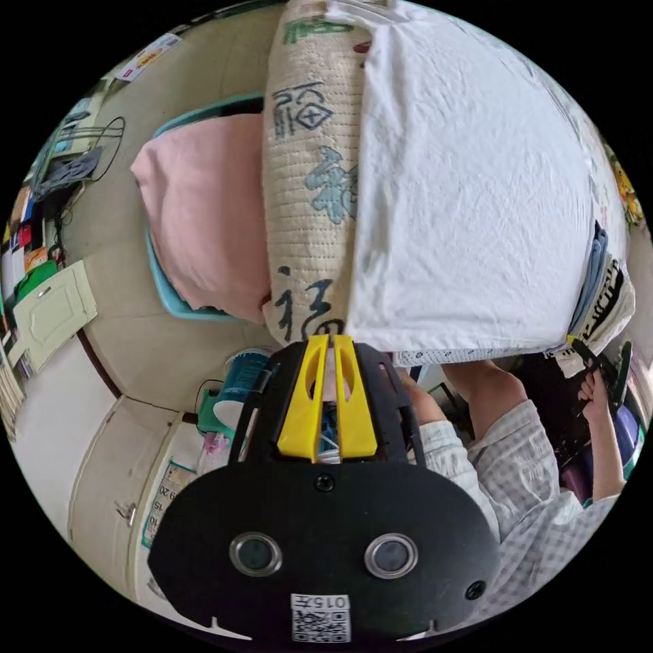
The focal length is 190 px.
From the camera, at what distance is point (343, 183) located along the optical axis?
176 mm

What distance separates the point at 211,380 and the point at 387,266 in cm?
138.6

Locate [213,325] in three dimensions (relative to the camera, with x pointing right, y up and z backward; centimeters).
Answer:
(-64.3, 4.2, -94.7)

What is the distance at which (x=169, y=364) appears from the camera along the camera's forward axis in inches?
44.18

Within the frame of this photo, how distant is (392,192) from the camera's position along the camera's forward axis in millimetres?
168

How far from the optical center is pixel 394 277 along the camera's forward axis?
0.22 meters

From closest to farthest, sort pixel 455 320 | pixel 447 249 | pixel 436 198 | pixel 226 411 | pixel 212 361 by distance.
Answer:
pixel 436 198 → pixel 447 249 → pixel 455 320 → pixel 226 411 → pixel 212 361

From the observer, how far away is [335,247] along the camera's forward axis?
21.6cm

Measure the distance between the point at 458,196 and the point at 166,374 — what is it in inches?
72.65

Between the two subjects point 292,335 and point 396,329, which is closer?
point 396,329

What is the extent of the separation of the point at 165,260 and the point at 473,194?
64.2 cm

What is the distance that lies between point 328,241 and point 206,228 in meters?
0.28

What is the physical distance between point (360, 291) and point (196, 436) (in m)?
1.76

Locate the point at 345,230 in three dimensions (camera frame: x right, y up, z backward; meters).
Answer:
(0.019, 0.119, -0.204)

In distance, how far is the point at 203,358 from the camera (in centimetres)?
108.1

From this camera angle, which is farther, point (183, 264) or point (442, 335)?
point (183, 264)

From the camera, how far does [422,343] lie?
255 millimetres

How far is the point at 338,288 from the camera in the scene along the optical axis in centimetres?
24.2

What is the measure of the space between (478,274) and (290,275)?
26.5cm

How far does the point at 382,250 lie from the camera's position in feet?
0.66

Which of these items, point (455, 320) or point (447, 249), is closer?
point (447, 249)

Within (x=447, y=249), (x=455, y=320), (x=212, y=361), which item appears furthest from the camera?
(x=212, y=361)

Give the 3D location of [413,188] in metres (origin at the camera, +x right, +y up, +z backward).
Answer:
(0.093, 0.159, -0.162)
